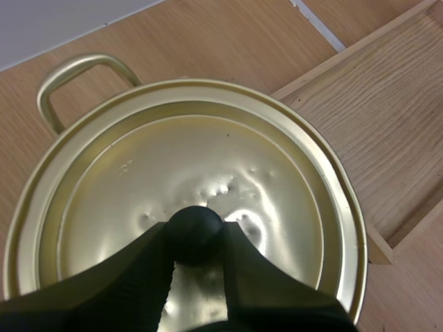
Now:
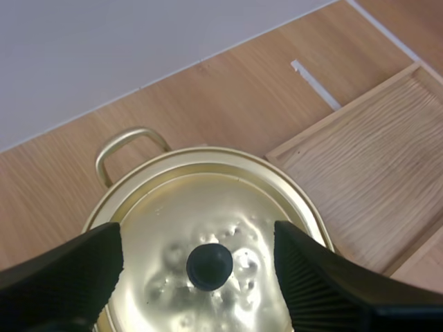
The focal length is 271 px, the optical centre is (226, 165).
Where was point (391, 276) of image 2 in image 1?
[406, 236]
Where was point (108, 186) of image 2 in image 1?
[58, 133]
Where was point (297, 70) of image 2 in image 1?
[295, 5]
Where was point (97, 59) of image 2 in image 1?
out of view
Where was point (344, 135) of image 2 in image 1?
[351, 80]
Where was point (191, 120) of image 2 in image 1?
[171, 62]
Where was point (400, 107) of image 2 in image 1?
[413, 48]
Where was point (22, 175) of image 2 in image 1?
out of view
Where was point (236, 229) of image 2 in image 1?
[230, 186]
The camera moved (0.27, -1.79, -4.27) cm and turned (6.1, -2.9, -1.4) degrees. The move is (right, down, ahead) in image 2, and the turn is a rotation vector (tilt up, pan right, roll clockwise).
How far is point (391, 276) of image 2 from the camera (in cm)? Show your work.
Same point in image 1: (406, 236)
Lens distortion: small
With the camera's turn undone = (406, 236) rotated by (-6.1, 2.9, 1.4) degrees = (431, 276)
Disparity in x = 431 - 391 = 40 px
Pixels from centre = 431 - 226 = 205 px
Depth = (focal length · move right - pixels from centre · move ahead) / disparity = (271 · 0.27 - 205 · (-4.27)) / 40 = (73.17 - (-875.35)) / 40 = 948.52 / 40 = 23.7 cm
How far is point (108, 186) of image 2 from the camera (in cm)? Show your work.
Same point in image 1: (58, 133)
Lens distortion: small
With the camera's turn undone = (58, 133) rotated by (-6.1, 2.9, 1.4) degrees = (78, 159)
Disparity in x = 78 - 108 = -30 px
Pixels from centre = 78 - 226 = -148 px
Depth = (focal length · move right - pixels from centre · move ahead) / disparity = (271 · 0.27 - (-148) · (-4.27)) / (-30) = (73.17 - 631.96) / (-30) = -558.79 / (-30) = 18.6 cm
